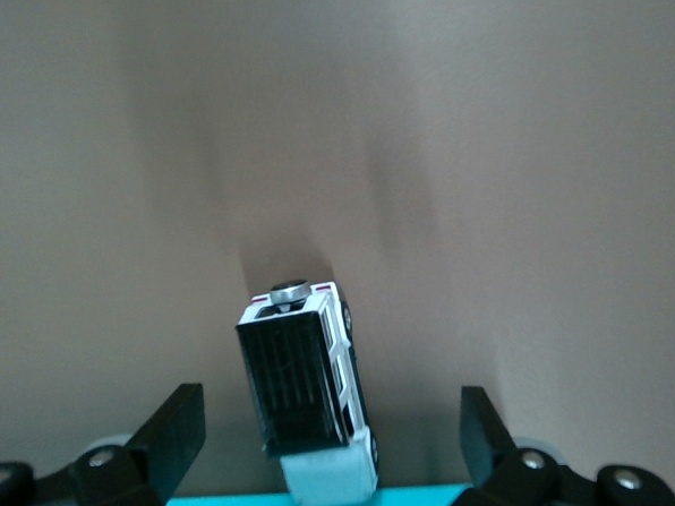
Wrist image vertical direction from the tool axis for the car	Up.
left/right shift for the car	0.019 meters left.
